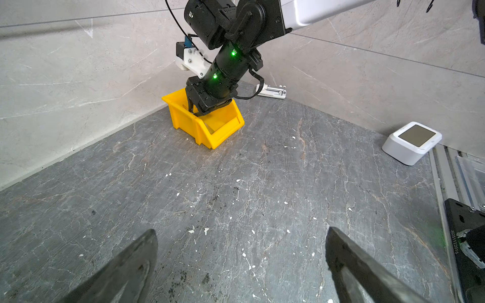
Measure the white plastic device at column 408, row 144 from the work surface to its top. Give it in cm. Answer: The white plastic device at column 408, row 144 rises 5.0 cm from the work surface.
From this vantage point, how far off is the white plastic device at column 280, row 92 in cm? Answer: The camera is separated from the white plastic device at column 280, row 92 by 63.4 cm.
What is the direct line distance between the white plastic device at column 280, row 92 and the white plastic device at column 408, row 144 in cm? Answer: From the white plastic device at column 280, row 92 to the white plastic device at column 408, row 144 it is 39.0 cm.
